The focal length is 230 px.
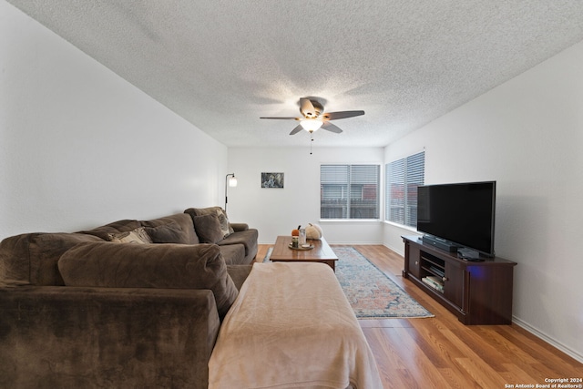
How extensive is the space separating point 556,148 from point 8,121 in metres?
4.11

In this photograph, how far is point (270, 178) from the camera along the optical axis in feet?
19.3

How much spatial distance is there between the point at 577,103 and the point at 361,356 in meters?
2.56

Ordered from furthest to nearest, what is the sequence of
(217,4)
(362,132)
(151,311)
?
(362,132)
(217,4)
(151,311)

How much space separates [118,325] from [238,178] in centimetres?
502

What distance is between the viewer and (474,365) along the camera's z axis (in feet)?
5.61

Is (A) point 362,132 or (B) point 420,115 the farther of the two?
(A) point 362,132

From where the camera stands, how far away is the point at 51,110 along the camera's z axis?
5.67ft

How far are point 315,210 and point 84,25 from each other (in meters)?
4.99

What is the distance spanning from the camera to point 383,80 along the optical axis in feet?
7.93

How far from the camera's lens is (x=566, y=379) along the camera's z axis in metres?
1.60

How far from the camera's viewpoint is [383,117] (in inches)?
140

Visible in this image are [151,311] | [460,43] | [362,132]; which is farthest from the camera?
[362,132]

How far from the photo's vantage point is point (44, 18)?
161 centimetres

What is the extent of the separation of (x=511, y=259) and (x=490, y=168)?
3.27 ft

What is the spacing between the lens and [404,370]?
1669 mm

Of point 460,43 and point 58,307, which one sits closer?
point 58,307

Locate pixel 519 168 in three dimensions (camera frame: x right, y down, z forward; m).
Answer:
(2.26, -0.25, 2.31)

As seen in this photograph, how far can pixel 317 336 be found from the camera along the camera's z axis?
3.40 feet

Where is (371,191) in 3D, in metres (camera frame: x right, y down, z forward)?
(2.05, -0.07, 6.00)

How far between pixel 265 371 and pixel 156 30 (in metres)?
2.26

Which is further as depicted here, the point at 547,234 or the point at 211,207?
the point at 211,207

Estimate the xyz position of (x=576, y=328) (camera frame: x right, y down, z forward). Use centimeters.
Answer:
(222, 104, 182)
